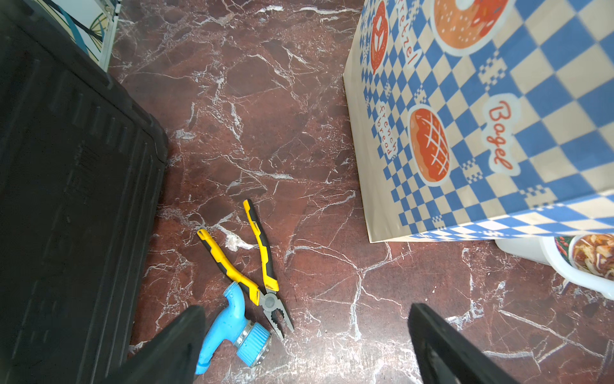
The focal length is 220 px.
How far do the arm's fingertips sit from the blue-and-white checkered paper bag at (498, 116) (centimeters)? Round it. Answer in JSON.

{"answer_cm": 12}

